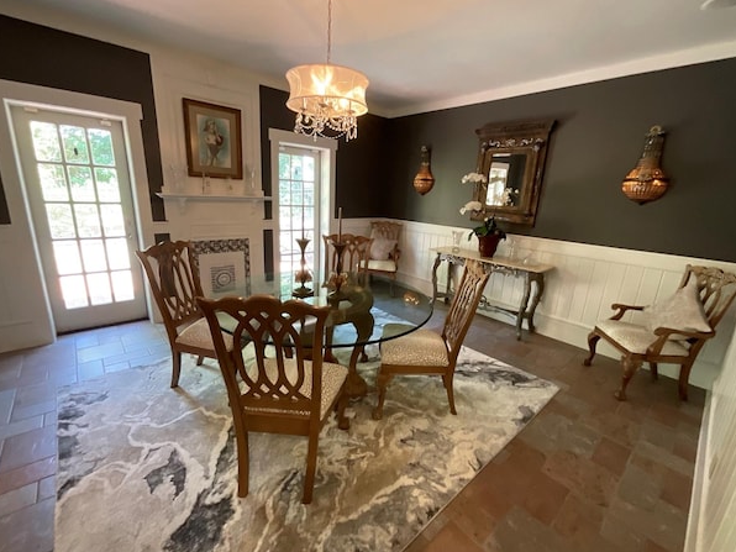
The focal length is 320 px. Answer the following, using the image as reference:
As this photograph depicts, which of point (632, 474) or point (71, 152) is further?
point (71, 152)

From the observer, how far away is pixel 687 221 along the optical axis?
2.44 metres

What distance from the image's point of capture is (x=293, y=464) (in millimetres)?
1611

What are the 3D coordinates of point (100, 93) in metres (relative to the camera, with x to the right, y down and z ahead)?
(-2.15, -1.47, 2.55)

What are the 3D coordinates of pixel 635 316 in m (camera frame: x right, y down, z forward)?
(2.32, 0.35, 2.75)

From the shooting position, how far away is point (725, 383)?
1863mm

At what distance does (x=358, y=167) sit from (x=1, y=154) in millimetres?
3328

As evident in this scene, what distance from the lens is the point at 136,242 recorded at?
9.92 ft

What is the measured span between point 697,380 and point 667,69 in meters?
2.41

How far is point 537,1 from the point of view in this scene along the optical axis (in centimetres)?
185

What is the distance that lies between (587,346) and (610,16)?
8.48 ft

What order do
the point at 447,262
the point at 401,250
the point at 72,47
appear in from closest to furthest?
the point at 72,47 → the point at 447,262 → the point at 401,250

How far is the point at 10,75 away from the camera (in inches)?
88.1

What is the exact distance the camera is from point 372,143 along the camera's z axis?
175 inches

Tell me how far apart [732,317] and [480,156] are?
2507mm

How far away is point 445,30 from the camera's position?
7.30ft

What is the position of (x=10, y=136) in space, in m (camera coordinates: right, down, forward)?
(-2.58, -1.01, 2.29)

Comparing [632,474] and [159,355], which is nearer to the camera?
[632,474]

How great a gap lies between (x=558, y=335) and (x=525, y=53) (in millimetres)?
2554

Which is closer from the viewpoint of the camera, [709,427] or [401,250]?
[709,427]

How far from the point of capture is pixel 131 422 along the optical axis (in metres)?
1.85

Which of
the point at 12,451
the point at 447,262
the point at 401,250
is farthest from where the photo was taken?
the point at 401,250

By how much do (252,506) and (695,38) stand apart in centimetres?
386
